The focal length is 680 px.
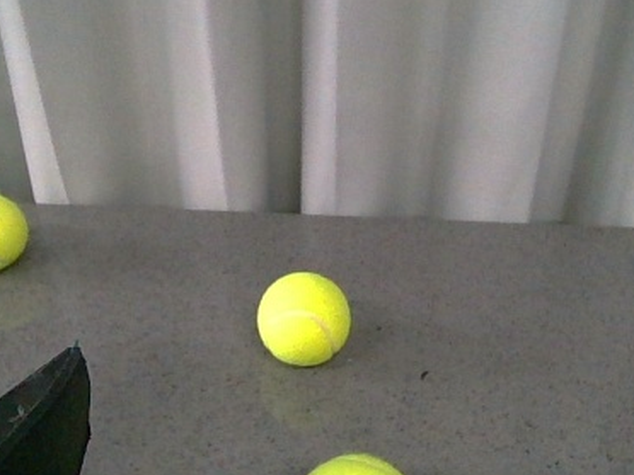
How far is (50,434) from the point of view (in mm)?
87

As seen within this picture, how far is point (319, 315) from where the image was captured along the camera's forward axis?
1.561 feet

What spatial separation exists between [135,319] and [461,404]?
0.857ft

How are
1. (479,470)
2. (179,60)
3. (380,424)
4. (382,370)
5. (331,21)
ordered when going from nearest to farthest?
(479,470)
(380,424)
(382,370)
(331,21)
(179,60)

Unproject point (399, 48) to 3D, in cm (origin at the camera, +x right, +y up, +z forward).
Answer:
(7.5, 17.2, 61.4)

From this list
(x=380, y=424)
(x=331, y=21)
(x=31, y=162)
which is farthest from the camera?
(x=31, y=162)

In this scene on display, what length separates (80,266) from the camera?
61.0cm

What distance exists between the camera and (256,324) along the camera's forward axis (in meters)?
0.546

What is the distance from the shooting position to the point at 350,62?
0.604 meters

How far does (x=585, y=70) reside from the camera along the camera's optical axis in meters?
0.626

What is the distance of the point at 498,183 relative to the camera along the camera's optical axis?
67.6cm

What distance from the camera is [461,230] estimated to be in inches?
26.80

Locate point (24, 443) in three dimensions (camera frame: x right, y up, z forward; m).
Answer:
(-0.035, -0.025, 0.081)

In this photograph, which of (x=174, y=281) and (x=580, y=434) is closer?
(x=580, y=434)

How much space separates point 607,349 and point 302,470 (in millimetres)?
263

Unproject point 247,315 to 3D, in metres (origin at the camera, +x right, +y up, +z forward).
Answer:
(-0.056, -0.064, 0.554)

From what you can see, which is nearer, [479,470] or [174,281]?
[479,470]

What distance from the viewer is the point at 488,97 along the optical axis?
2.075ft

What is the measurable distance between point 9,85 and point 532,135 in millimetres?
511

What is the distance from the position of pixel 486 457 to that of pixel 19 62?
0.518 metres

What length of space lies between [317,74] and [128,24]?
0.183 metres

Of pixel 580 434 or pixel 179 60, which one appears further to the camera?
pixel 179 60

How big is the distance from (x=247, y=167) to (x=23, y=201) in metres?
0.258
